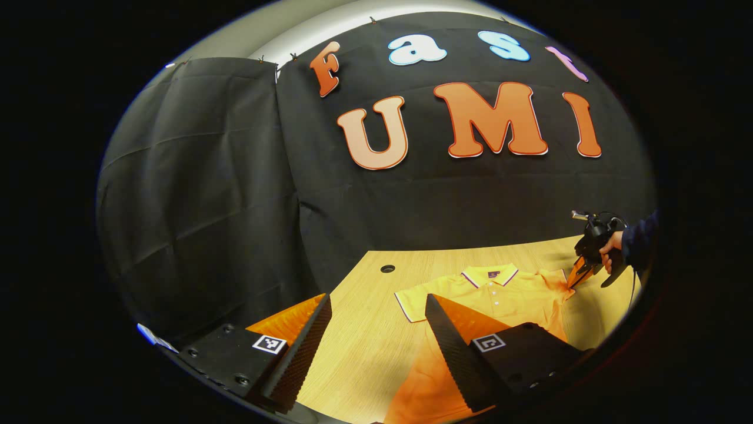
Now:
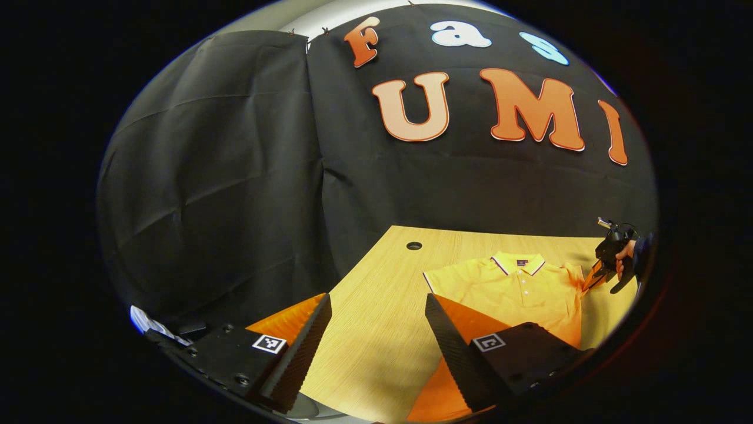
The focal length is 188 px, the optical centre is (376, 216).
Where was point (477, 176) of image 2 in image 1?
[440, 196]
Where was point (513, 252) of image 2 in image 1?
[484, 265]
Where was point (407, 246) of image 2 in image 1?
[381, 269]
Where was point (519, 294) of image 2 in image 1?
[489, 305]
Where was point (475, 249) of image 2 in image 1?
[446, 267]
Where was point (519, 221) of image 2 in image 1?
[490, 234]
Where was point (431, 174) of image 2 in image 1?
[397, 199]
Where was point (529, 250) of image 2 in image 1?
[502, 260]
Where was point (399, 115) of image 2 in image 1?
[363, 145]
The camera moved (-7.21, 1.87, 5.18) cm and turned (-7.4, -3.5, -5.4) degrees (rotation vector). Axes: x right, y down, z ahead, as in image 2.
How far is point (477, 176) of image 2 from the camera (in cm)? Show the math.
In image 1: (440, 196)
Lens distortion: too large to triangulate
Depth by eye ≈ 61.7 cm
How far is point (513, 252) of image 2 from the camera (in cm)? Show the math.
In image 1: (484, 265)
Lens distortion: too large to triangulate
Depth by eye ≈ 53.2 cm
